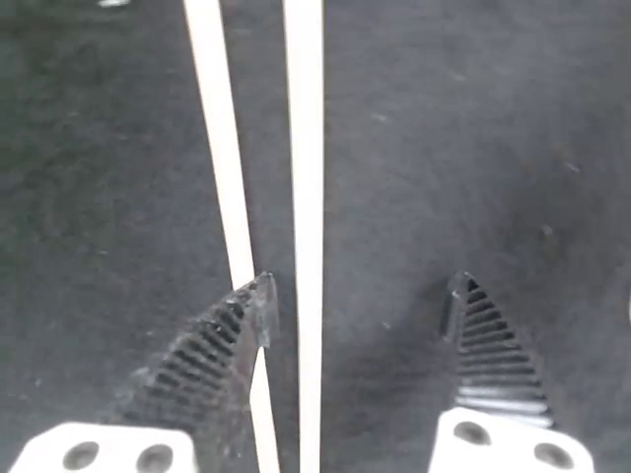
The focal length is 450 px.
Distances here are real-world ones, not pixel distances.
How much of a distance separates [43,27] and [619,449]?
0.703 feet

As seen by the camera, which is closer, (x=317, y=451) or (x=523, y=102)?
(x=523, y=102)

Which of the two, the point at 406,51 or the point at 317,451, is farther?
the point at 317,451

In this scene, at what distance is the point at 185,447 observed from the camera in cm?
7.2

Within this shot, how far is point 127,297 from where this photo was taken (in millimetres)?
123

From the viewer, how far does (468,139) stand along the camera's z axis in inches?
4.52

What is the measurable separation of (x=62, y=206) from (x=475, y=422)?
10.5 centimetres

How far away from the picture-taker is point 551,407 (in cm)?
8.1

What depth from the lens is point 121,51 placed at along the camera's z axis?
0.337ft

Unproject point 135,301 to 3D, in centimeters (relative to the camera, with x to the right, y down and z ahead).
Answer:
(-4.8, 2.0, 12.3)

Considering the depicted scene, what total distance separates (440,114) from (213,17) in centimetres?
5.9

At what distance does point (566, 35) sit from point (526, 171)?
34mm

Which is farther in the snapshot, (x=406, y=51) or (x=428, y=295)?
(x=428, y=295)

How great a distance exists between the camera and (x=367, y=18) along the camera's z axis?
0.103 m

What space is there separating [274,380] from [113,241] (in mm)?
61

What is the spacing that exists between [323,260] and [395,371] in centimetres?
4.4

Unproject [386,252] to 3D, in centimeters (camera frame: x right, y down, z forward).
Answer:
(2.1, 0.6, 12.4)

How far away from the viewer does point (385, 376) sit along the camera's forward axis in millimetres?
138

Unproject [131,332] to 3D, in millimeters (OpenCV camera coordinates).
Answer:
(-50, 29, 126)

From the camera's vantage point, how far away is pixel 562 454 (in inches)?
2.80

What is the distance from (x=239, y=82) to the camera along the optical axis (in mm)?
106
